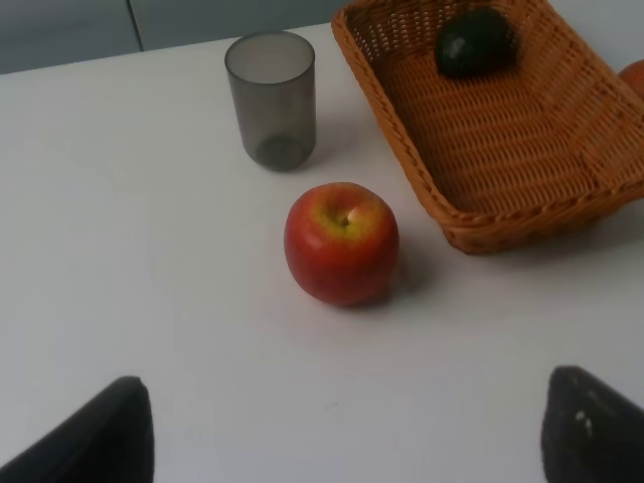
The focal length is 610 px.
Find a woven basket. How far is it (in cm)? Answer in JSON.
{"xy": [523, 226], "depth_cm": 39.1}
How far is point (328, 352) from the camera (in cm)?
40.3
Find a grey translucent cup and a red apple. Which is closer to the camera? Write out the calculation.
Grey translucent cup: pixel (270, 99), depth ≈ 44.3 cm
Red apple: pixel (341, 243), depth ≈ 37.6 cm
Comparison: 37.6 < 44.3
Closer: red apple
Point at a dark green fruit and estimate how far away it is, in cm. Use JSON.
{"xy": [473, 41], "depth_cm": 53.9}
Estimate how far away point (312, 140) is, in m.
0.506
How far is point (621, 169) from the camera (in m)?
0.462
